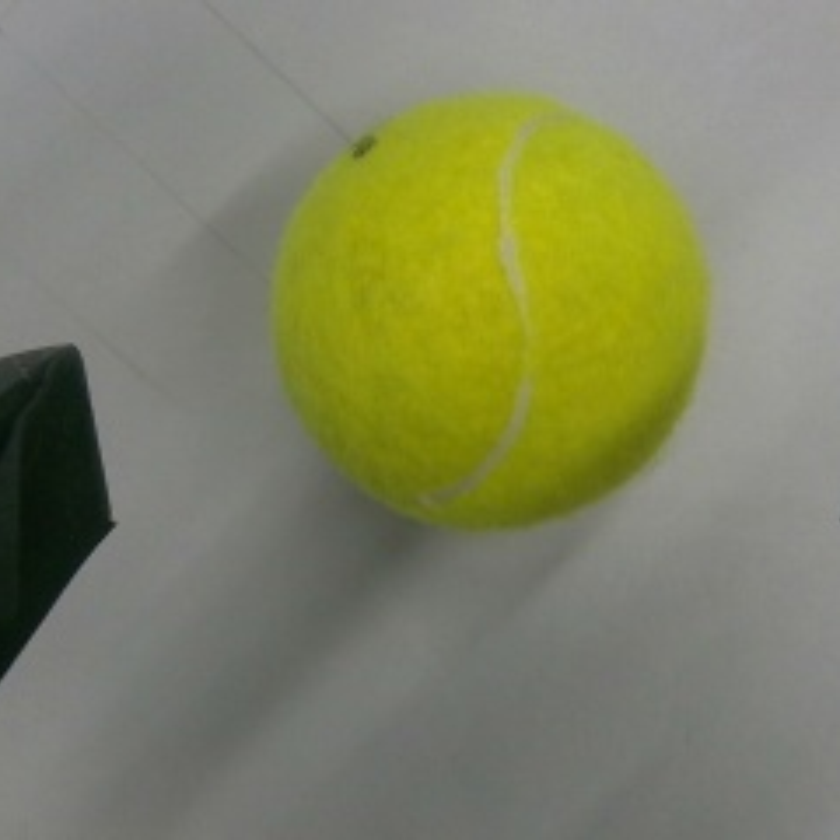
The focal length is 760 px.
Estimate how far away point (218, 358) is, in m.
0.152
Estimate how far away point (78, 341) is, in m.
0.149
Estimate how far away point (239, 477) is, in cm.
15.5
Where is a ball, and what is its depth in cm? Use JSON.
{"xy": [491, 313], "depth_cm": 9.3}
